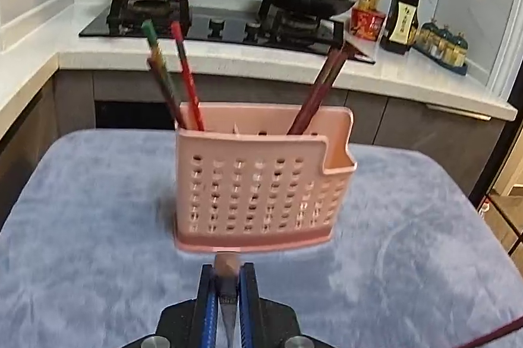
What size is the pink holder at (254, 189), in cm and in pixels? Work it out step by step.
Physical size ≈ 16.0 cm
Opposite edges: (264, 251), (266, 105)
Apparent size = √((266 − 264)² + (251 − 105)²) = 146 px
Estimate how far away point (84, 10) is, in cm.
102.3
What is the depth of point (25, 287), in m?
0.32
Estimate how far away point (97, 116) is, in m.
0.81
